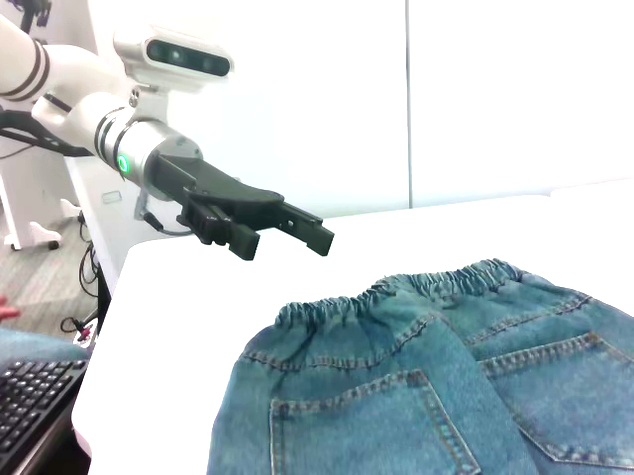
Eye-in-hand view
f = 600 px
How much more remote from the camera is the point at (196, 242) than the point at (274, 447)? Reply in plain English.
Around 16 in, I think.
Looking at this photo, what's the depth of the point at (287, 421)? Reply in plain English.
Around 16 in.
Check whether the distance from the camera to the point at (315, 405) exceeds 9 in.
yes
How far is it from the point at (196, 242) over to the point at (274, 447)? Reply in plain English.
It comes to 17 in.
